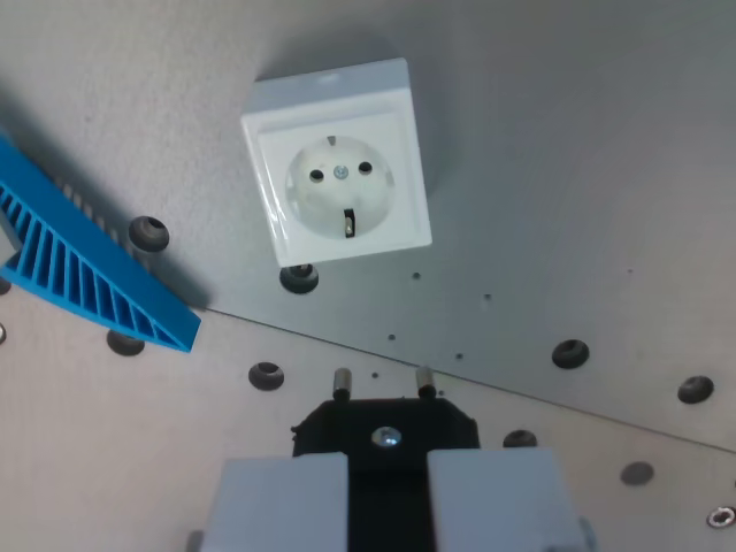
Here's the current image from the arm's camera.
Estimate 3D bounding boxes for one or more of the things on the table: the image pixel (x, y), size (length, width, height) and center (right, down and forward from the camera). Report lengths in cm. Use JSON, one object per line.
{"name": "white power socket", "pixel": [335, 154], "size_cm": [6.1, 5.9, 5.1], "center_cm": [-1.0, -4.6, 27.3]}

